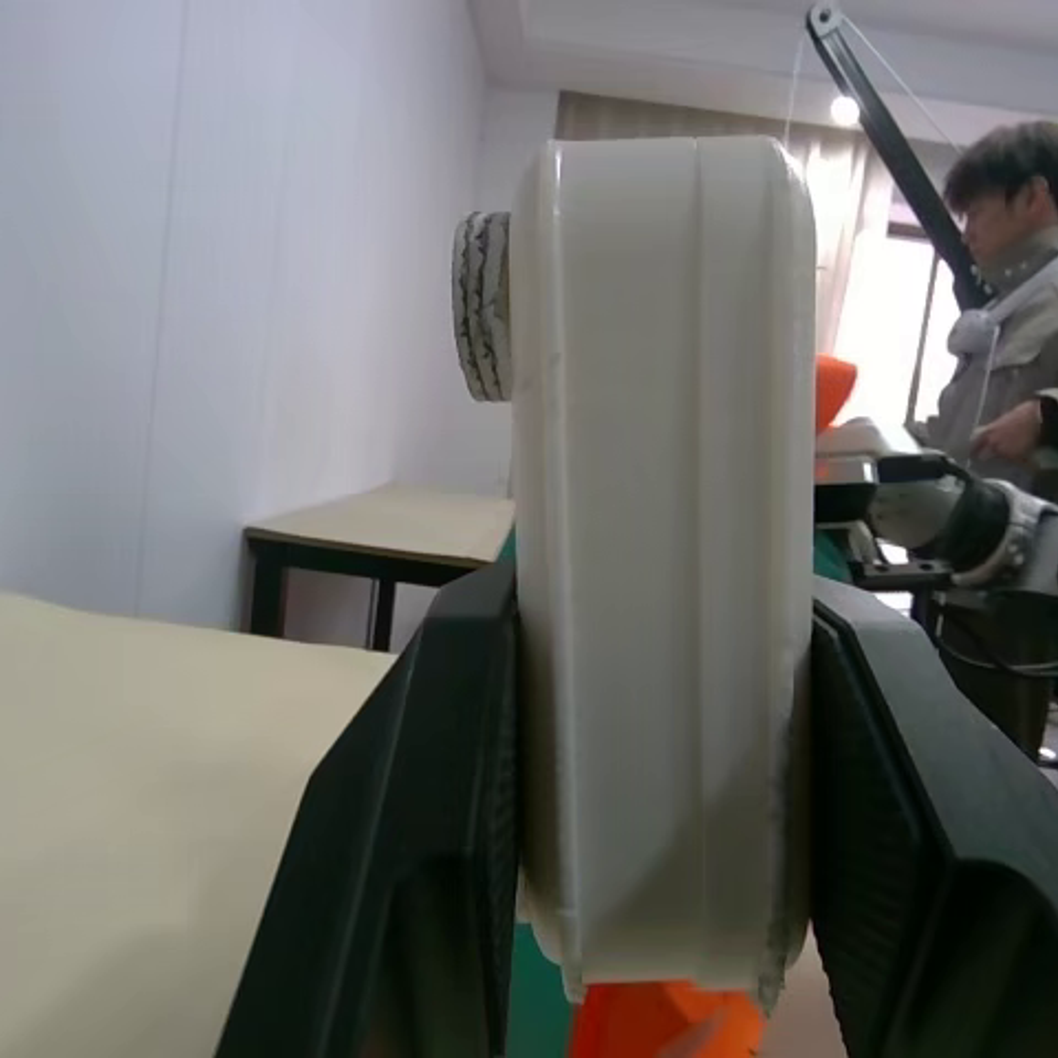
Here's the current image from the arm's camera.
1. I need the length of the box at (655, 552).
approx. 74 mm
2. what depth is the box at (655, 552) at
approx. 73 mm
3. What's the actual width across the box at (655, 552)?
approx. 25 mm
